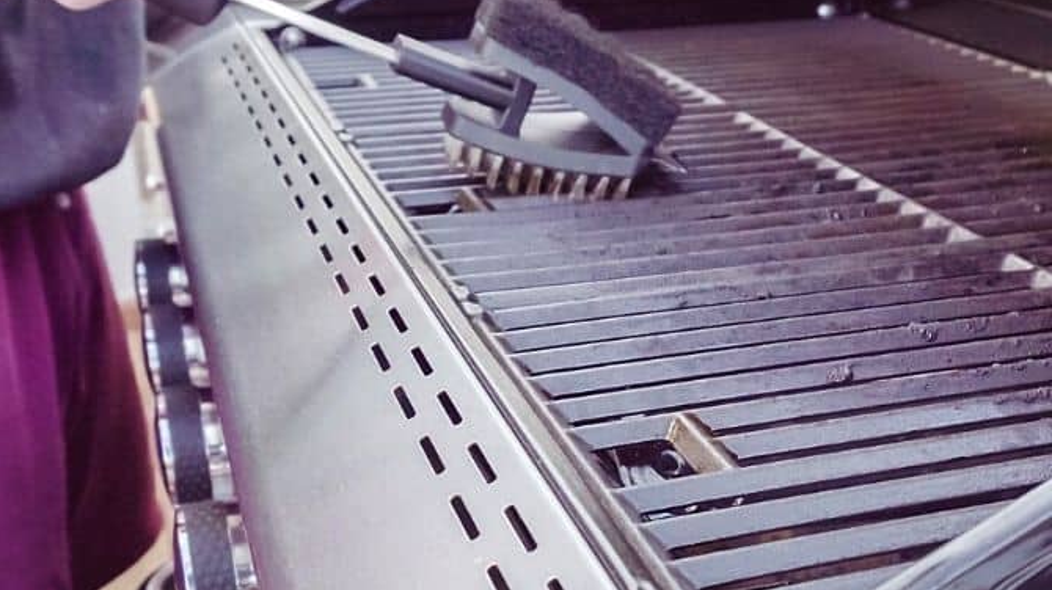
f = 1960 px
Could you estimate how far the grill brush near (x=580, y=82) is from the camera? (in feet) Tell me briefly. Estimated at 4.1 feet.
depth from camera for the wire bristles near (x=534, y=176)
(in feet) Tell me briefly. I'd estimate 4.1 feet.
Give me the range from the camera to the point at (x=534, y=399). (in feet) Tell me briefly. Its depth is about 3.2 feet.
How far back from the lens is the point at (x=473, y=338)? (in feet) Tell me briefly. Its depth is about 3.3 feet.
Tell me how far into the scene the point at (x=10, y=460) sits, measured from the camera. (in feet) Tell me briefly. It's roughly 4.5 feet from the lens.
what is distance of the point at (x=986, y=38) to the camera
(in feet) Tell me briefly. It's roughly 4.9 feet from the lens.
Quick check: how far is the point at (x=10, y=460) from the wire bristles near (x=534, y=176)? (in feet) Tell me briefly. About 1.4 feet, straight-line.
